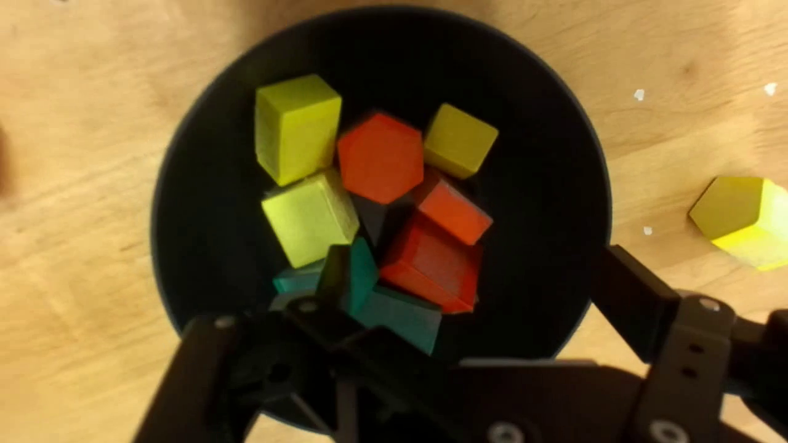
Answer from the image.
Input: Is the red block at (x=381, y=149) under 81 mm across?
(a) Yes
(b) No
Output: (a)
Input: Is the deep yellow block at (x=299, y=103) narrow enough to fit in the gripper, which opens to 16 mm?
(a) Yes
(b) No
Output: (b)
Input: So if the deep yellow block at (x=299, y=103) were to go to where the red block at (x=381, y=149) is, what's that move in the camera's left/right, up/down and forward/back?
(a) left by 30 mm / down by 14 mm / forward by 19 mm
(b) right by 30 mm / down by 14 mm / forward by 19 mm
Output: (b)
